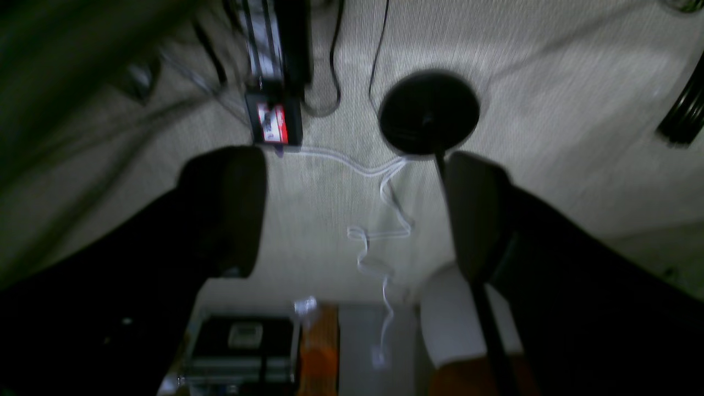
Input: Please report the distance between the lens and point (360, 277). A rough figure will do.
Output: Roughly 124 cm.
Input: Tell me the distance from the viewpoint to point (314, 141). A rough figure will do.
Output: That's 71 cm.
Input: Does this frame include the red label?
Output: Yes
